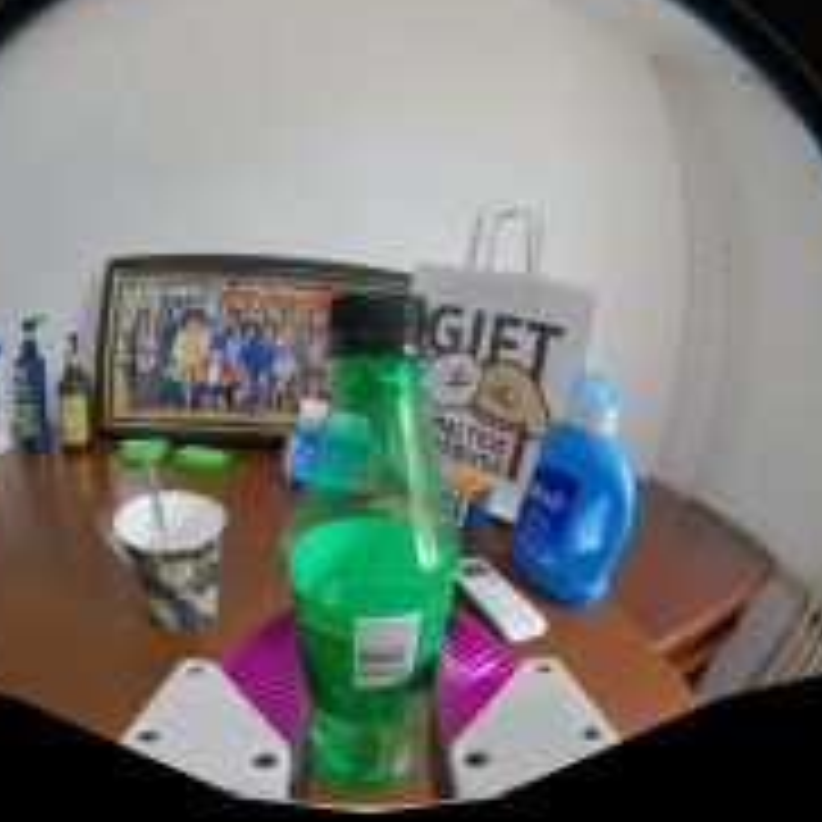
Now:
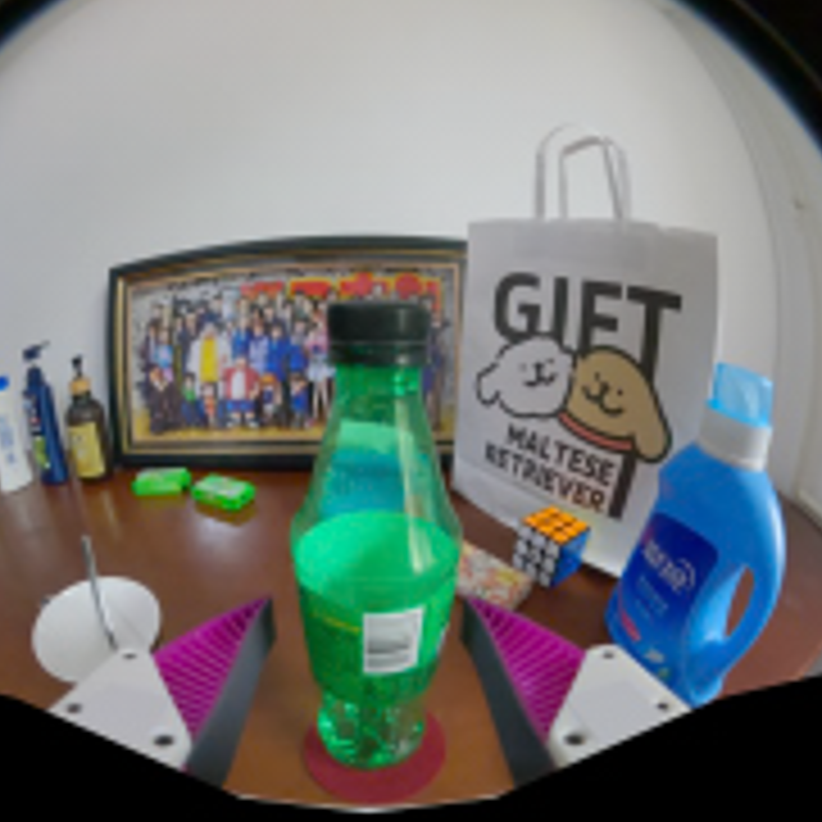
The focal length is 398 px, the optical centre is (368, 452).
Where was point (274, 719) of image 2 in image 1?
[287, 601]
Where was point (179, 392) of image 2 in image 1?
[161, 375]
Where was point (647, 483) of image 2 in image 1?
[533, 452]
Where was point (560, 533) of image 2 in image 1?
[472, 486]
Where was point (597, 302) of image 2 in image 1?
[504, 329]
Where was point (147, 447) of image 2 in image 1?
[127, 421]
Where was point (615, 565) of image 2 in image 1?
[512, 512]
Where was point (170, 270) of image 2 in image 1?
[162, 268]
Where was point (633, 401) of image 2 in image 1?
[525, 398]
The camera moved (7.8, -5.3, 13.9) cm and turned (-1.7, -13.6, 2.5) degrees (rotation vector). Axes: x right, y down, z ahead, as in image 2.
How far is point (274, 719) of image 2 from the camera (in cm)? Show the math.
Same point in image 1: (287, 601)
Lens distortion: too large to triangulate
Depth by eye ~ 22.0 cm
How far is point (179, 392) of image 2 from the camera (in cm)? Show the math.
Same point in image 1: (161, 375)
Lens distortion: too large to triangulate
Depth by eye ~ 58.6 cm
